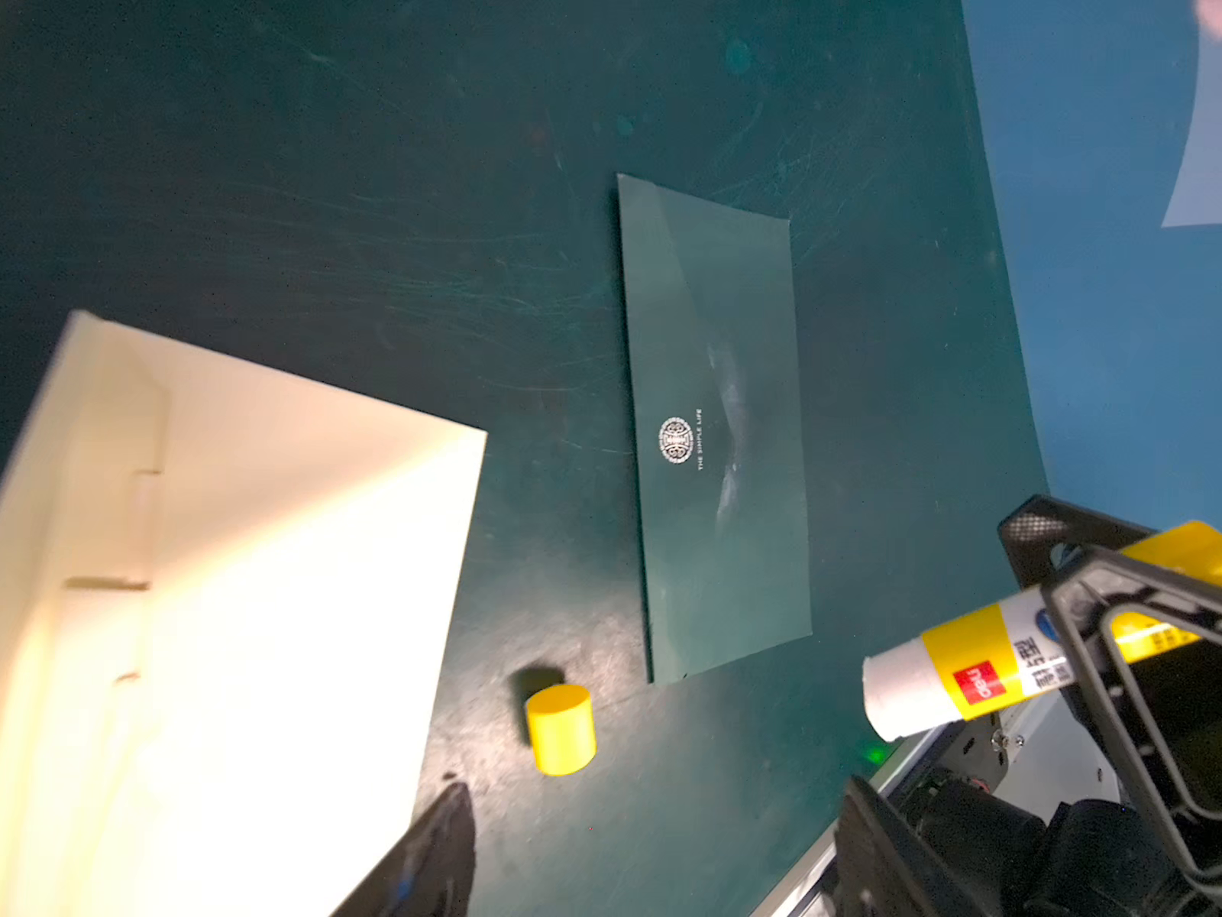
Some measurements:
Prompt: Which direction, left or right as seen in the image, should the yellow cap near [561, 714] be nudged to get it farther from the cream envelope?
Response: right

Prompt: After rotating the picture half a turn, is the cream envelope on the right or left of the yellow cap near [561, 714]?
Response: right

